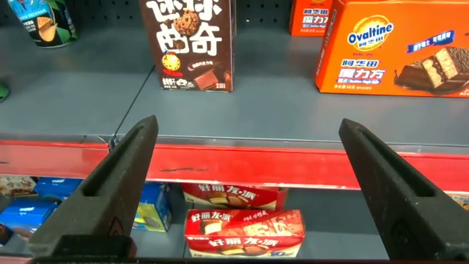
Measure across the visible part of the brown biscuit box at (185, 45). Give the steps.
Physical size ~ 9.4 cm
Edge pixels: (151, 45), (231, 45)
Size in the image = 231 - 151 = 80 px
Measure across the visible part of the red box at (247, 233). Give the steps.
Physical size ~ 23.3 cm
Edge pixels: (185, 233), (304, 233)
Size in the image = 304 - 185 = 119 px
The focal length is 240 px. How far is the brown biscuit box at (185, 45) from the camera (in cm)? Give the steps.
Depth = focal length * physical size / size in the image = 240 * 9.4 / 80 = 28.2 cm
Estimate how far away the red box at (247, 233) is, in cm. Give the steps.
Depth = focal length * physical size / size in the image = 240 * 23.3 / 119 = 47.0 cm
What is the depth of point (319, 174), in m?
0.232
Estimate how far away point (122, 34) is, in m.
0.425
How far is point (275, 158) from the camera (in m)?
0.230
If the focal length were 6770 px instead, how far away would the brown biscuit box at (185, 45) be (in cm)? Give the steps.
Depth = focal length * physical size / size in the image = 6770 * 9.4 / 80 = 795.5 cm
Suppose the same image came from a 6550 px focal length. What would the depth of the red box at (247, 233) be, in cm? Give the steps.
Depth = focal length * physical size / size in the image = 6550 * 23.3 / 119 = 1282.5 cm
